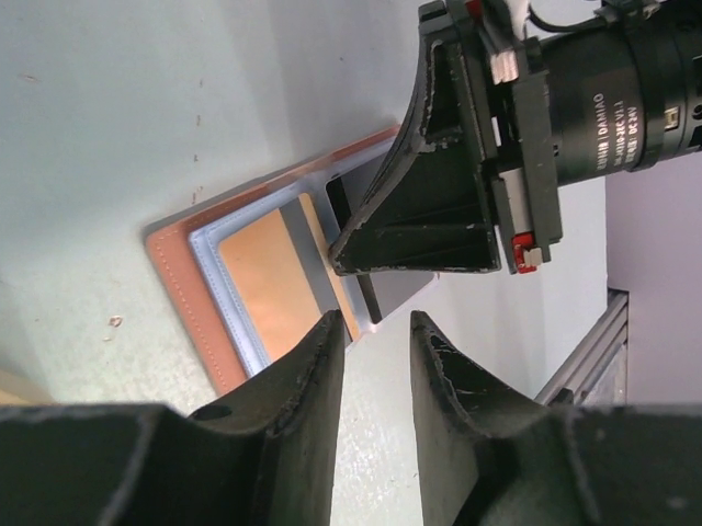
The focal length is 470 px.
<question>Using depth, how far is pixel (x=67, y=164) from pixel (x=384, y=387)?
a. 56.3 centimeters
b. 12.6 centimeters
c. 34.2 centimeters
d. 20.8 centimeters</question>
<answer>d</answer>
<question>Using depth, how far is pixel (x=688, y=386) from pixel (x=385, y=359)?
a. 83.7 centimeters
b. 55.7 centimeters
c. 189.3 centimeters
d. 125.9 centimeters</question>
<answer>b</answer>
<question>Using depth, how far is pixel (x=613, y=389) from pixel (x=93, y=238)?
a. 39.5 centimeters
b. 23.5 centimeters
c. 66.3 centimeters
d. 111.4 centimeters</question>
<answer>c</answer>
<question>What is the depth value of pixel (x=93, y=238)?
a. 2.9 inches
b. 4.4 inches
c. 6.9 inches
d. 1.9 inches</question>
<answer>c</answer>
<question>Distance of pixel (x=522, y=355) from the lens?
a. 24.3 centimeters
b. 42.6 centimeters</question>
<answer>b</answer>
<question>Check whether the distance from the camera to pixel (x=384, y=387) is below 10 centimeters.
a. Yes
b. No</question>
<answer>b</answer>
